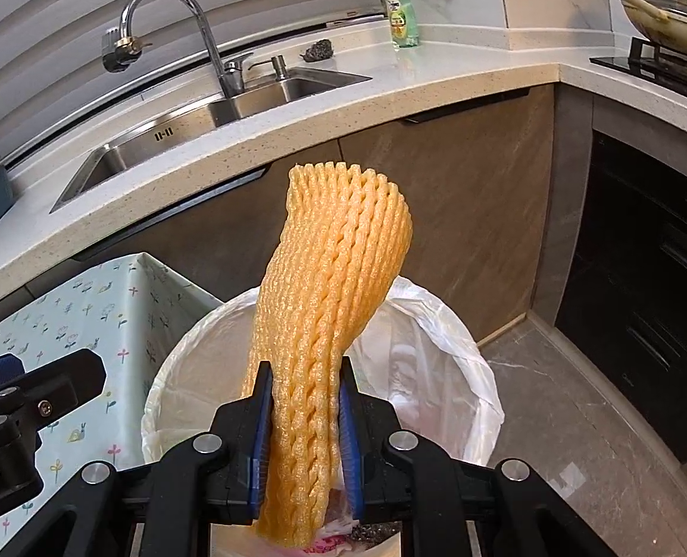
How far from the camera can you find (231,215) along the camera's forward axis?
482 millimetres

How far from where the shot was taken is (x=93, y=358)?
0.359ft

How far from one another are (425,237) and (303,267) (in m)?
0.569

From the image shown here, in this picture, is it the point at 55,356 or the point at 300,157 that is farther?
the point at 300,157

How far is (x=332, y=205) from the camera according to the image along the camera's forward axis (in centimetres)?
13.2

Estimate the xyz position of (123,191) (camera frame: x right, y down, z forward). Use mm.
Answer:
(-272, -111, 394)

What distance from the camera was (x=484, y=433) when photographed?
194mm

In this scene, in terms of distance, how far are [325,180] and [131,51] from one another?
633 millimetres

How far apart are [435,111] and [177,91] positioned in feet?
2.224

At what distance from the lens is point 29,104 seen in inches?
25.35

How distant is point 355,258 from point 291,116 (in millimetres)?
399

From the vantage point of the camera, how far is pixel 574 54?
621 millimetres

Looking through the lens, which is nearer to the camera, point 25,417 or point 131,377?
point 25,417

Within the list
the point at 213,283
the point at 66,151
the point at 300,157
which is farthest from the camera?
the point at 66,151

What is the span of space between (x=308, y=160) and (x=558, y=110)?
56.4cm

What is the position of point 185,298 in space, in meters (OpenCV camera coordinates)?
(-0.208, 0.027, 0.457)

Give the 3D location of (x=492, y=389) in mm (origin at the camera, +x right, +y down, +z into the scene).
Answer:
(95, 69, 212)

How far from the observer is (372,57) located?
748mm

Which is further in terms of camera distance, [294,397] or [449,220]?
[449,220]

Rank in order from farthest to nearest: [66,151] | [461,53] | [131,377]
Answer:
[66,151], [461,53], [131,377]

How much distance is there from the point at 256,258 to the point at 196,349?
0.260 m

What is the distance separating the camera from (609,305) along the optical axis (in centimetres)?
72.0

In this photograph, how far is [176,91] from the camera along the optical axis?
80.1 cm
